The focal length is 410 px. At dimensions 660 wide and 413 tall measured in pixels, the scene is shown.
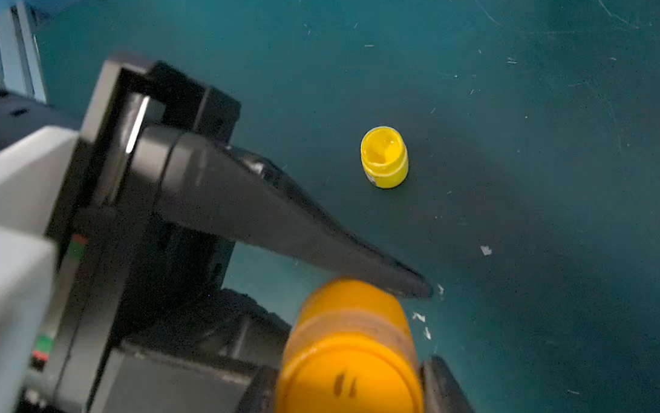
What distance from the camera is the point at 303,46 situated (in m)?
0.372

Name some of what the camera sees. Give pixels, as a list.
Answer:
- orange paint jar (348,315)

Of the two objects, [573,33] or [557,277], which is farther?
[573,33]

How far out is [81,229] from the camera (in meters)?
0.105

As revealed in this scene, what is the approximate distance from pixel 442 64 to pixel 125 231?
29.2 cm

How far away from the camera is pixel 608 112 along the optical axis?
284 millimetres

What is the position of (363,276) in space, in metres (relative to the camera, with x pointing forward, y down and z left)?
(0.119, 0.018, -0.010)

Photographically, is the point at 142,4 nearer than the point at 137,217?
No

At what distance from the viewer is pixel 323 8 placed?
38.4cm

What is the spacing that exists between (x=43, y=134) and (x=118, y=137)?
0.053 feet

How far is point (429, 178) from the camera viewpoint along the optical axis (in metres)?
0.299

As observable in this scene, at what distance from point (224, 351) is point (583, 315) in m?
0.223

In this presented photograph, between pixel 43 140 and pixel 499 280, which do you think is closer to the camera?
pixel 43 140

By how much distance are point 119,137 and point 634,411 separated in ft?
0.914

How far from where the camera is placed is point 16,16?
1.600 ft

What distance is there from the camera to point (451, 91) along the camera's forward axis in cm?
31.9

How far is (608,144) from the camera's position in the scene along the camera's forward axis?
0.908ft

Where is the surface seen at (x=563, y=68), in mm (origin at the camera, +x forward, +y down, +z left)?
(303, -101, -182)
